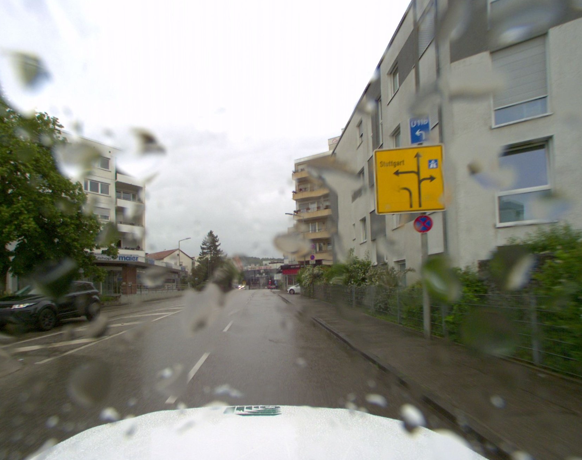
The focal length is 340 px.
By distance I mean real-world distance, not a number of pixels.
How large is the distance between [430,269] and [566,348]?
834 centimetres

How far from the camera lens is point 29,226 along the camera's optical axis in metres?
16.7

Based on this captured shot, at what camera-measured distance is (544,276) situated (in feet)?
18.9

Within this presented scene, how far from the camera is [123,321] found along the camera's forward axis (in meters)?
11.7

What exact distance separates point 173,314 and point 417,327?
400 inches

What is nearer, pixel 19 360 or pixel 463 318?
pixel 19 360

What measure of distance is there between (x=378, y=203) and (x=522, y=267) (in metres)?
2.98

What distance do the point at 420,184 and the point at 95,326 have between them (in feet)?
34.1

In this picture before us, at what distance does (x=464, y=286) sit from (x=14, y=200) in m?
21.2

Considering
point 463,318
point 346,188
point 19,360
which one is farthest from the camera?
point 346,188

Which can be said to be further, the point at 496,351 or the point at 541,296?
the point at 496,351

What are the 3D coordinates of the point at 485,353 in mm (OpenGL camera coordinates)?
(3380, -2190, -6241)

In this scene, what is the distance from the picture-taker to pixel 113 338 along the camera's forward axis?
26.8ft

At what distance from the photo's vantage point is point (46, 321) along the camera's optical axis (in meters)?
9.55

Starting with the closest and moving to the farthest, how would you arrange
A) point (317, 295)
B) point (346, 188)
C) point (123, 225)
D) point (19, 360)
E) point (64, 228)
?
point (19, 360), point (346, 188), point (64, 228), point (317, 295), point (123, 225)

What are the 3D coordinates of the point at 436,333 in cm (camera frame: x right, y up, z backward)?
(334, -243, -819)

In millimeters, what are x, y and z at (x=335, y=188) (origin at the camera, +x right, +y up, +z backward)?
(980, 918, -8434)

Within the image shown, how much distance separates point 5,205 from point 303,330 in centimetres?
1847

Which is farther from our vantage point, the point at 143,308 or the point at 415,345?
the point at 143,308

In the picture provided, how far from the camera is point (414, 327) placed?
932 centimetres

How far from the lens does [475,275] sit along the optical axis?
7.83 meters

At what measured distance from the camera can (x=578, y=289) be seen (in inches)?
196

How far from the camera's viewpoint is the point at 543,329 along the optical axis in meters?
5.53
